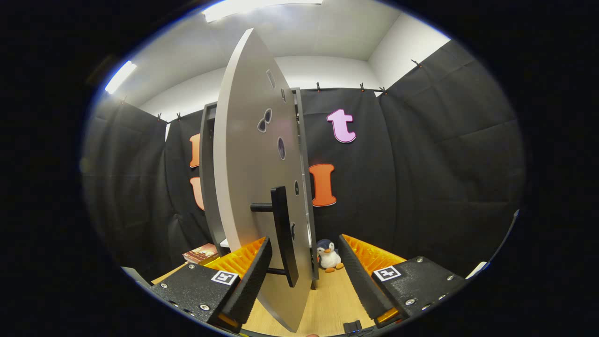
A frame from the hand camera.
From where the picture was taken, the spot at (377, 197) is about 91.2 cm away.
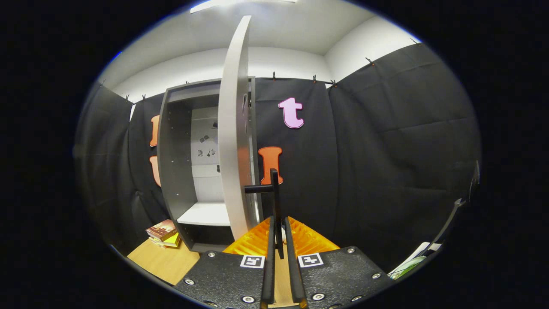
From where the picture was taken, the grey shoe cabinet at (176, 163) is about 50.4 cm away.
